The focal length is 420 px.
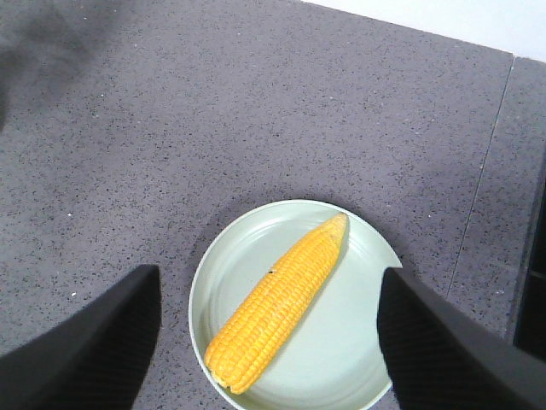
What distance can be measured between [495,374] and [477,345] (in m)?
0.01

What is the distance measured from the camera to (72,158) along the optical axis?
472 mm

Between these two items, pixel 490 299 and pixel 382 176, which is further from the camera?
pixel 382 176

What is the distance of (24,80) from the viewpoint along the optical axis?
1.739 feet

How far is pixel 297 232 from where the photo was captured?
0.42 meters

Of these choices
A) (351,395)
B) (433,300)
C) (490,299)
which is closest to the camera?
(433,300)

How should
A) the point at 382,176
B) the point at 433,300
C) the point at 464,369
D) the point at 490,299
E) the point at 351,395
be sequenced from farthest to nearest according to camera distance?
the point at 382,176
the point at 490,299
the point at 351,395
the point at 433,300
the point at 464,369

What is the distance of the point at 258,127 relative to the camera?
1.594ft

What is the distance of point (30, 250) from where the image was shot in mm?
423

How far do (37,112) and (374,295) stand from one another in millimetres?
435

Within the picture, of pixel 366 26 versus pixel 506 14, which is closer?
pixel 506 14

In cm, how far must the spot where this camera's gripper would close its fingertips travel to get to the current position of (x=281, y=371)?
26.1

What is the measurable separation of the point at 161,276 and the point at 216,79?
24.9 cm

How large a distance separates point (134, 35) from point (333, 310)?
0.43 metres

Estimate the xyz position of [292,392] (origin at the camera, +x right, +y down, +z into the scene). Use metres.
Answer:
(0.014, 0.161, 0.341)

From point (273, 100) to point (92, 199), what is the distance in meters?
0.23

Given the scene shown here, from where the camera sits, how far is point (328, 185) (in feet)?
1.48

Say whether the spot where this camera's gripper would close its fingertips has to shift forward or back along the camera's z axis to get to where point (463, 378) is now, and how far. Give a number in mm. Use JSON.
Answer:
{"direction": "back", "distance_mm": 45}

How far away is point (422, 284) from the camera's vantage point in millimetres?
106

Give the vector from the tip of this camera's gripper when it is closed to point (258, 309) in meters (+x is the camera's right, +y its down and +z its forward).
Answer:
(-0.013, 0.068, 0.228)

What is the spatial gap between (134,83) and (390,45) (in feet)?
1.05

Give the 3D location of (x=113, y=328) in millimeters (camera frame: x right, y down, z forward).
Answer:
(-33, 28, 87)

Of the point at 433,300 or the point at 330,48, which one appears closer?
the point at 433,300

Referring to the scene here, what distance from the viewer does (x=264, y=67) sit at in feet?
1.72

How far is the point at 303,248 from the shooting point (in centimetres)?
37.7

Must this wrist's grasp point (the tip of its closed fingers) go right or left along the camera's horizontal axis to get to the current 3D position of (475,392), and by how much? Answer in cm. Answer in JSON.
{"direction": "right", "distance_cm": 3.3}

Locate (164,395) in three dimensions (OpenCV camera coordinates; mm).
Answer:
(-92, 171, 356)
